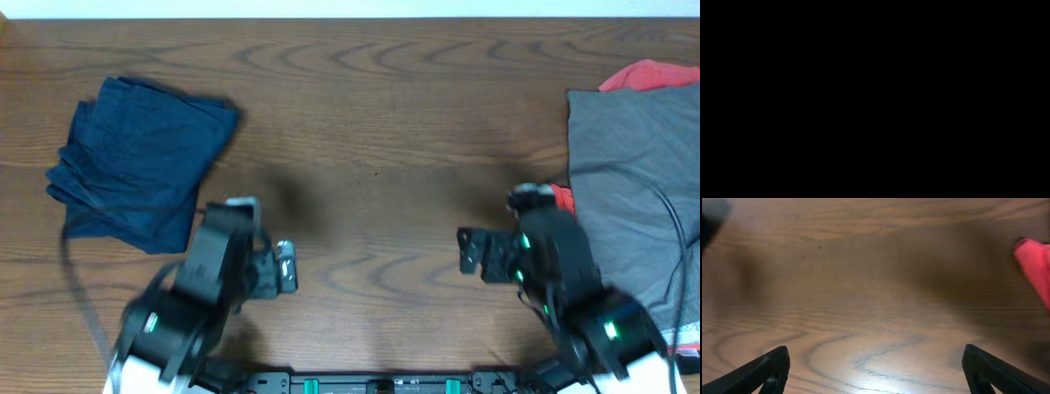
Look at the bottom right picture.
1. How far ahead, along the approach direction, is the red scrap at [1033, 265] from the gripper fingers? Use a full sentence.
Counting only the direction the gripper points, the red scrap at [1033, 265] is ahead of the jaw tips by 16.1 centimetres.
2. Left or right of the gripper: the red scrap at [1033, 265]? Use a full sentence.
The red scrap at [1033, 265] is positioned to the gripper's right.
